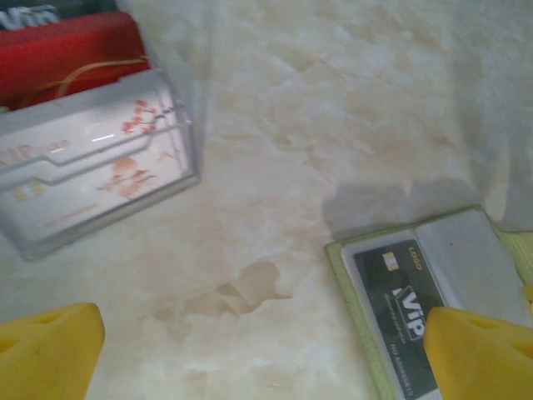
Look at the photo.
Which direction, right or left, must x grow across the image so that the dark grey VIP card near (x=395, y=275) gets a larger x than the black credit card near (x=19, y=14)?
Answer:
right
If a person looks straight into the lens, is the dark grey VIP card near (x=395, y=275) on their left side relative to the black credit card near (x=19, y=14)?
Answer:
yes
